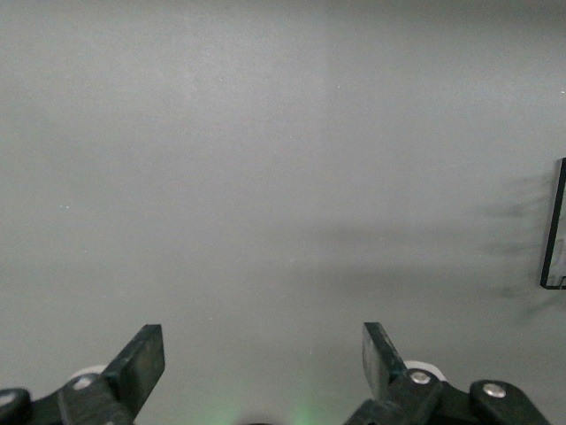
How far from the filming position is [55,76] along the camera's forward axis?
0.529 m

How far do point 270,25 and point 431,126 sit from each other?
293 mm

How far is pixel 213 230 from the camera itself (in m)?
0.583

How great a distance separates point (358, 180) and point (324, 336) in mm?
291

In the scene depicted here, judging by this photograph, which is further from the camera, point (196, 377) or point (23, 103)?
point (196, 377)

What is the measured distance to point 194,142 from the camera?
1.804 ft

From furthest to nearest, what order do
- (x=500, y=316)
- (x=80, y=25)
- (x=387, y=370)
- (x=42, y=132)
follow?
1. (x=500, y=316)
2. (x=42, y=132)
3. (x=80, y=25)
4. (x=387, y=370)

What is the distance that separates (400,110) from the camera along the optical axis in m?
0.535

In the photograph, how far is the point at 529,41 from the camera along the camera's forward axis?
1.676 ft

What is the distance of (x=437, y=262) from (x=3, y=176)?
0.748 meters

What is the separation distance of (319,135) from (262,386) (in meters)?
0.478

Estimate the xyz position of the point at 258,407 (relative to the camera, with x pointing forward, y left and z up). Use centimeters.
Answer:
(66.4, 5.3, -37.3)

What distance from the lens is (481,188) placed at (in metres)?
0.563

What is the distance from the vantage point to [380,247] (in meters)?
0.587

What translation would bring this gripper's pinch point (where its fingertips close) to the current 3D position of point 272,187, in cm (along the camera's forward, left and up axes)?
(40.1, 1.1, 11.0)

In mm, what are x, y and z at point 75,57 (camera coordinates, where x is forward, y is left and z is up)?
(522, 323, 245)

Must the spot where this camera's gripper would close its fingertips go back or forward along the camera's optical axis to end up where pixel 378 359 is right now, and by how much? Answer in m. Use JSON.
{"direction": "back", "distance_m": 0.040}

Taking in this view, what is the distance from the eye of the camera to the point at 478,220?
0.576 meters

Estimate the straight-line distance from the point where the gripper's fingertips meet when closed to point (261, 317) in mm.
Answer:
472

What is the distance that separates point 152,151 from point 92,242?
195mm

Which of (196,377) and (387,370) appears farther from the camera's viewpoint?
(196,377)

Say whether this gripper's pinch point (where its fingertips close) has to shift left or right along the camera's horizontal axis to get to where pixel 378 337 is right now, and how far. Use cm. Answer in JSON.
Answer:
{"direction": "right", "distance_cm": 4.7}

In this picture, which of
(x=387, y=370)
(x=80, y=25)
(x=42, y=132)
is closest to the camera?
(x=387, y=370)

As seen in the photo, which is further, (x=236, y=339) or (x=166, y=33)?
(x=236, y=339)

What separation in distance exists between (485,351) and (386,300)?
215 mm

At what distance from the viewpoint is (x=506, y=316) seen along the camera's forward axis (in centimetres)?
61.4

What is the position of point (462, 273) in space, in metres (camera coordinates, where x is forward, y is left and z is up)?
(0.597, -0.309, -0.099)
